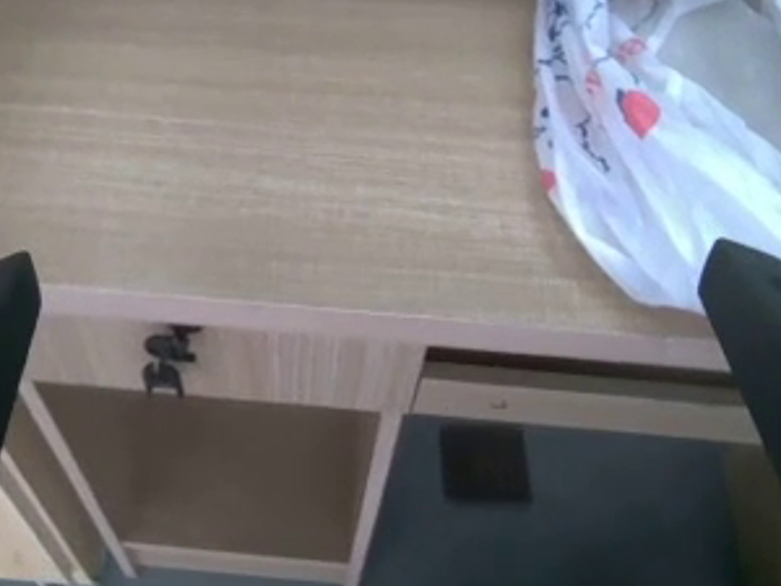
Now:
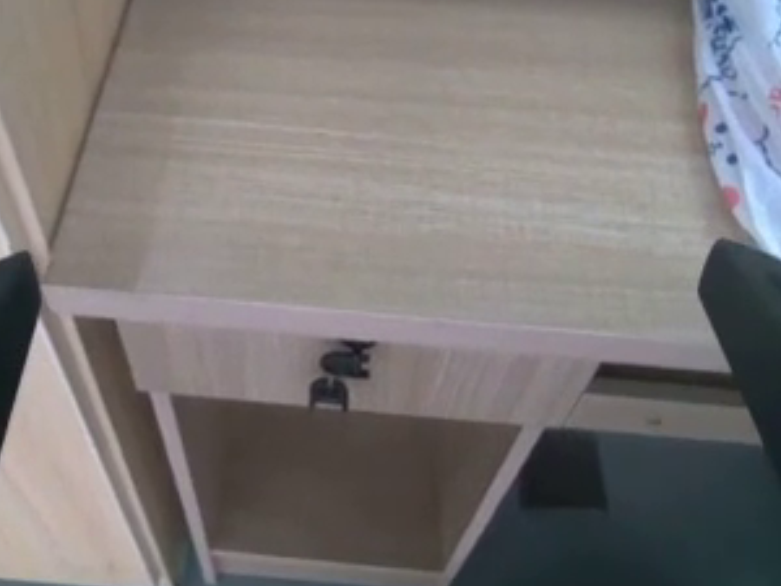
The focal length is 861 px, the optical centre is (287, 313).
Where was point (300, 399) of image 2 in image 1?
[138, 384]
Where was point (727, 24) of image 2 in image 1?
[558, 9]
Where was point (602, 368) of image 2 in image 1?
[429, 352]
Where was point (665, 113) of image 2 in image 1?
[502, 98]
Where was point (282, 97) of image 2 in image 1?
[121, 84]
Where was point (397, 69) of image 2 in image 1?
[239, 56]
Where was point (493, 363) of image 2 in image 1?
[323, 346]
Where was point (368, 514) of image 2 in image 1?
[280, 506]
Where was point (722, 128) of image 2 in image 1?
[545, 112]
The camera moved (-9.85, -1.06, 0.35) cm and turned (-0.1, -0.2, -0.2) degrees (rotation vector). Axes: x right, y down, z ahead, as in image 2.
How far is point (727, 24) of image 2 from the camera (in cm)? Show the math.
Match in image 1: (558, 9)
Lens distortion: small
Corrected for the turn = (558, 9) rotated by (0.1, 0.2, 0.2) degrees = (563, 8)
Parallax in x = 563 − 727 = -164 px
Pixels from centre = 563 − 287 = 276 px
Depth = (focal length × move right − pixels from centre × move ahead) / parallax = (861 × (-9.85) − 276 × 0.35) / (-164) = (-8480.85 − 96.6) / (-164) = -8577.45 / (-164) = 52.3 cm
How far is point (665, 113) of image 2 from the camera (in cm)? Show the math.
Match in image 1: (502, 98)
Lens distortion: small
Corrected for the turn = (502, 98) rotated by (0.1, 0.2, 0.2) degrees = (506, 97)
Parallax in x = 506 − 665 = -159 px
Pixels from centre = 506 − 287 = 219 px
Depth = (focal length × move right − pixels from centre × move ahead) / parallax = (861 × (-9.85) − 219 × 0.35) / (-159) = (-8480.85 − 76.65) / (-159) = -8557.5 / (-159) = 53.8 cm
